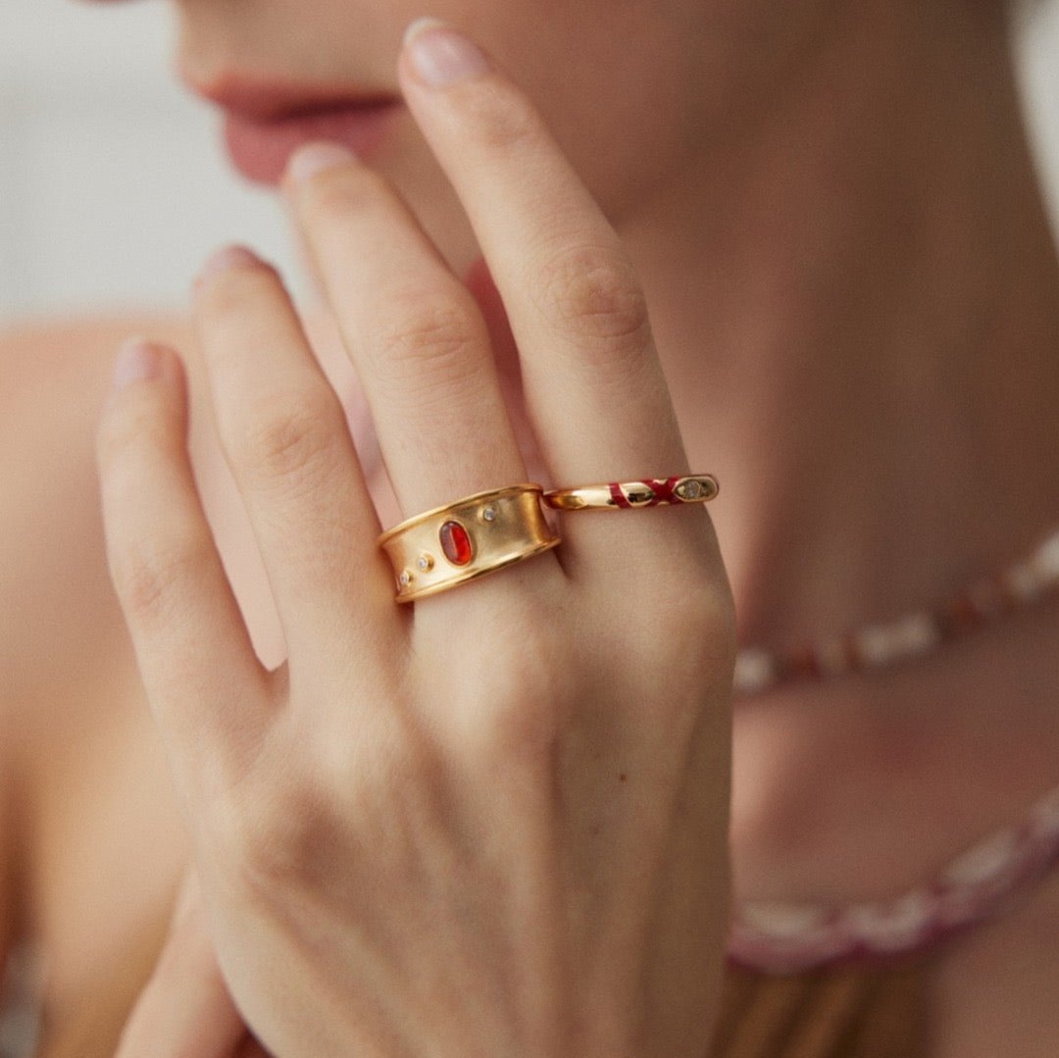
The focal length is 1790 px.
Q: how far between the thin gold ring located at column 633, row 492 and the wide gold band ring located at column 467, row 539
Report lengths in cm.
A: 2.1
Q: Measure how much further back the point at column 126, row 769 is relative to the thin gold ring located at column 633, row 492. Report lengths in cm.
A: 9.4
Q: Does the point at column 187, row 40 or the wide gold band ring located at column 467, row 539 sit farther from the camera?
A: point at column 187, row 40
